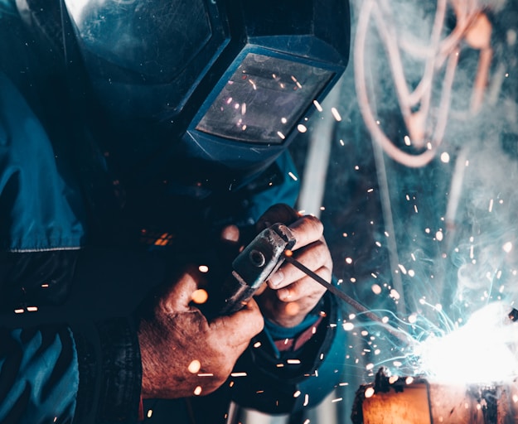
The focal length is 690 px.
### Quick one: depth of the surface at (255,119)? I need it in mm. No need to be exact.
~922 millimetres.

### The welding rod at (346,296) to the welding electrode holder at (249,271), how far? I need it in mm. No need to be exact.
~152 millimetres.

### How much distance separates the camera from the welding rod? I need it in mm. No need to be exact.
~886 millimetres.

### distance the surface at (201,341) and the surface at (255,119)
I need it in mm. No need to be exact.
~302 millimetres.

